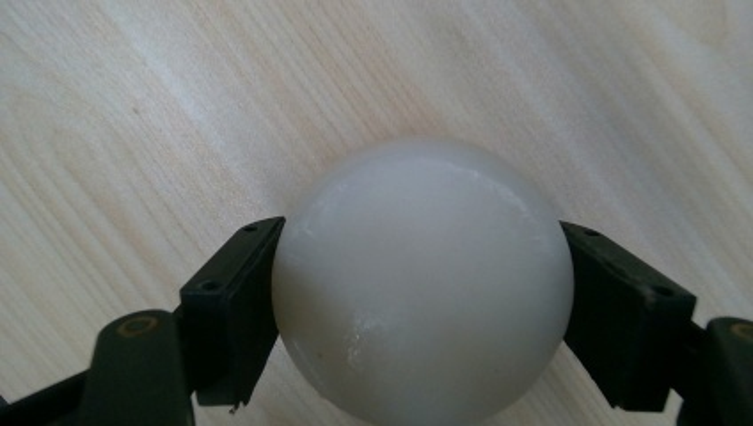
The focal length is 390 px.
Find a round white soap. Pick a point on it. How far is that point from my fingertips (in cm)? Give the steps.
Where the fingertips would meet: at (406, 235), depth ~ 11.2 cm
Round white soap: at (421, 277), depth ~ 7.5 cm
Forward = object depth - fingertip depth = 7.5 - 11.2 = -3.7 cm
Right of the fingertips ~ 0.0 cm
Down from the fingertips ~ 0.6 cm
Distance = sqrt(forward**2 + right**2 + down**2) = sqrt((-3.7)**2 + 0.0**2 + 0.6**2) = 3.7 cm
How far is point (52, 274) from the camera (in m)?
0.12
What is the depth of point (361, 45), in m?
0.11
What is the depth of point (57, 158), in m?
0.11
